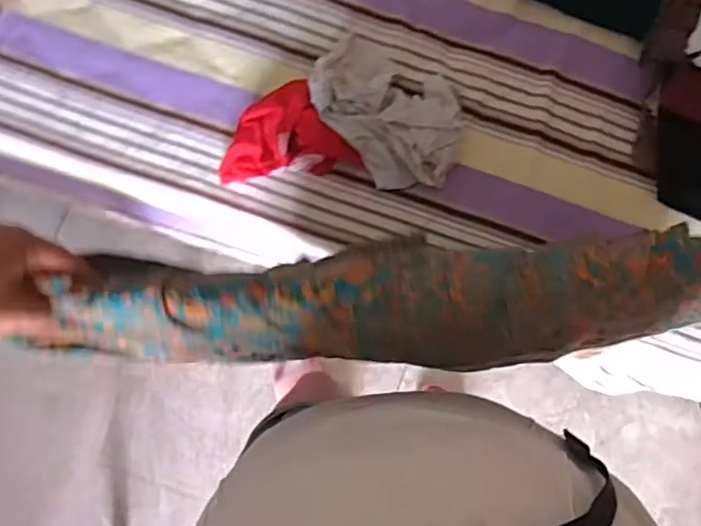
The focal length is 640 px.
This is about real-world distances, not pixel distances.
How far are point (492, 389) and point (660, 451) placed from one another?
378 millimetres

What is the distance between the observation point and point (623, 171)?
91.0 cm

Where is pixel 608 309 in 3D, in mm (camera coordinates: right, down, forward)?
(187, 34, 439)

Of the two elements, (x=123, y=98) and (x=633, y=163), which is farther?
(x=123, y=98)

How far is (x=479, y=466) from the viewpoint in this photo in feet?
1.078

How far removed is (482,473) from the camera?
1.068ft

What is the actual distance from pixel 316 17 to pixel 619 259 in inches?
28.39

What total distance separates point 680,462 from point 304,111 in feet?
3.392

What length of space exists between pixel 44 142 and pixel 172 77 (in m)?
0.223

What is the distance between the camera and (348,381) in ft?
4.267

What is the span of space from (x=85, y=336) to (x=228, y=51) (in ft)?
2.132

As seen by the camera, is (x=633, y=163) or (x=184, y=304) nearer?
(x=184, y=304)

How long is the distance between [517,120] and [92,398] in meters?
0.724

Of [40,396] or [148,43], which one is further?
[148,43]

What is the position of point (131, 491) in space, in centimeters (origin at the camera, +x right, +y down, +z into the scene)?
(-43.0, 46.4, 132.6)

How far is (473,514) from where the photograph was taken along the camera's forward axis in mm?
302

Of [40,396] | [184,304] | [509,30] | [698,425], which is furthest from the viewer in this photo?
[698,425]

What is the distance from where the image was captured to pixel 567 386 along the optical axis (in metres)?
1.334

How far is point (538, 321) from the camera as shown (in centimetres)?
44.3

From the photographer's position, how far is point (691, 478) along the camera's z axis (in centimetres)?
123.8

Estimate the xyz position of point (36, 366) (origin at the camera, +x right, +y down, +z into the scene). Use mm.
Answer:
(-399, 138, 881)

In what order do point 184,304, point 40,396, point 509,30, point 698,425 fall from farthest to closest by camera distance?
point 698,425, point 509,30, point 40,396, point 184,304

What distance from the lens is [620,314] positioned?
0.453 m
